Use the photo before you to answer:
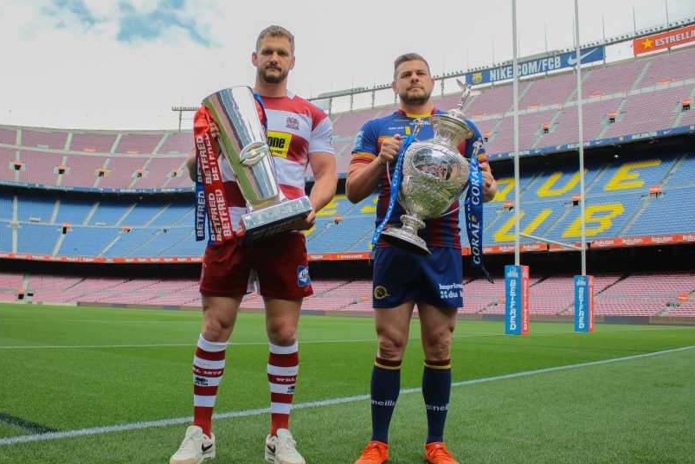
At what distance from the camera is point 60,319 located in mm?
14675

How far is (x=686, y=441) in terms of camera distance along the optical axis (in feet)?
10.5

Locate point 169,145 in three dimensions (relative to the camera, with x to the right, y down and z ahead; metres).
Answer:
(-14.33, -6.92, 45.22)

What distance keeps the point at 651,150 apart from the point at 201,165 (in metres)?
31.6

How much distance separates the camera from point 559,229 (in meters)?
27.5

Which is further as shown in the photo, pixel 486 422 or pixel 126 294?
pixel 126 294

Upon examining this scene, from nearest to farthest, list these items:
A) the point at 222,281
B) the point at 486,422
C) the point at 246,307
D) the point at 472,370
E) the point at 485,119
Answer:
1. the point at 222,281
2. the point at 486,422
3. the point at 472,370
4. the point at 246,307
5. the point at 485,119

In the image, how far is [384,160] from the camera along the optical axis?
2704mm

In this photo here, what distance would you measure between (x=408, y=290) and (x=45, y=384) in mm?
3202

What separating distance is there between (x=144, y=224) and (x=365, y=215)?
1658 cm

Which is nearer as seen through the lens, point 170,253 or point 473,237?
point 473,237

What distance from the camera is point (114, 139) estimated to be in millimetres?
45596

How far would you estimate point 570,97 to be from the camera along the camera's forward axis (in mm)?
35033

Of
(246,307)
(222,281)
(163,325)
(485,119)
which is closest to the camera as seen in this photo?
(222,281)

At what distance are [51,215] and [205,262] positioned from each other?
141ft

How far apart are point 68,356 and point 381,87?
38.6m

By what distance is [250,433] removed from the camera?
3187 mm

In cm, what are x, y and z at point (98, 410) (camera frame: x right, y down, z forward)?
(-156, 111, 355)

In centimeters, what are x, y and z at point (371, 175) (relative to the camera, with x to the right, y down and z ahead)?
(12, -28, 285)

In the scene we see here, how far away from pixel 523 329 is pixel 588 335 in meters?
1.49

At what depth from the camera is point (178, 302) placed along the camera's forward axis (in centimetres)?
3266

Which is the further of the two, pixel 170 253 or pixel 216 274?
pixel 170 253

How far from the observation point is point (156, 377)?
5.18 meters
